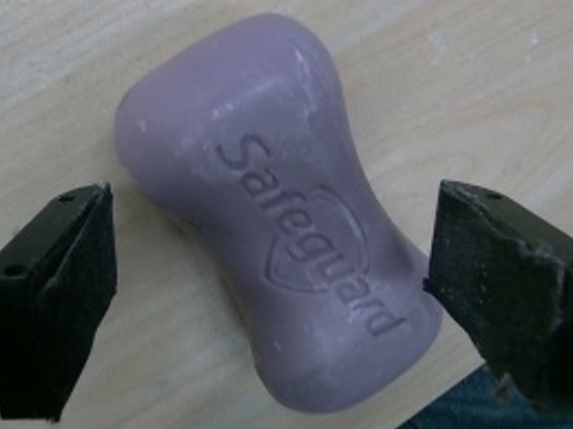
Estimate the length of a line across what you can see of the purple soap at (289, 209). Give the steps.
Real span ~ 8.9 cm
Opposite edges: (187, 49), (397, 377)
Span in pixels = sqrt((397 - 187)**2 + (377 - 49)**2) = 389 px
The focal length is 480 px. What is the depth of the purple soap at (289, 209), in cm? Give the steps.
Distance from the camera = focal length * real span / span in pixels = 480 * 8.9 / 389 = 11.0 cm
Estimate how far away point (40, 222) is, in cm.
7.9
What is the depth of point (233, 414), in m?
0.140
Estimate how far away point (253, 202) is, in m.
0.101
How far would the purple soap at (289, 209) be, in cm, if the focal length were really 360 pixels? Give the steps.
Distance from the camera = focal length * real span / span in pixels = 360 * 8.9 / 389 = 8.2 cm
